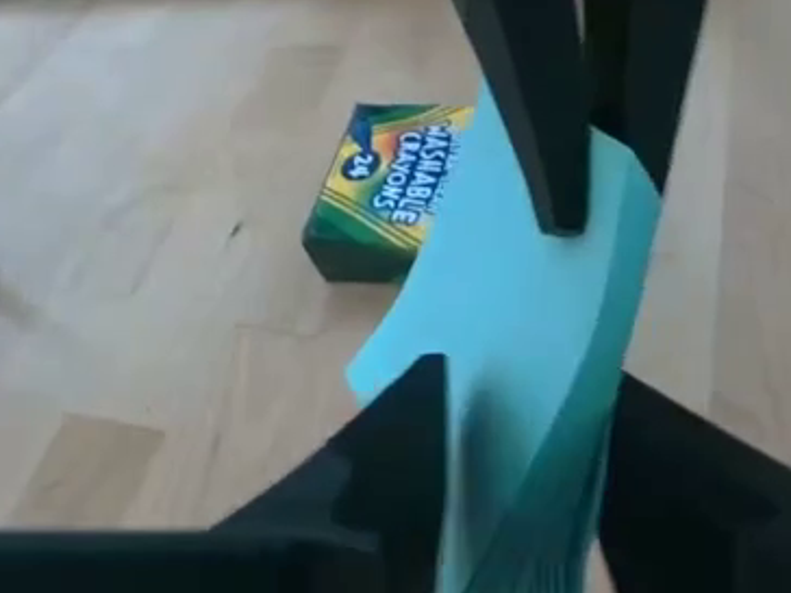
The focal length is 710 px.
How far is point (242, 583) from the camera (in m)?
0.036
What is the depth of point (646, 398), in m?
0.087
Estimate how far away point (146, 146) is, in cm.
35.9
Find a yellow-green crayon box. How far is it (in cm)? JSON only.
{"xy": [396, 150], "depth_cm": 27.0}
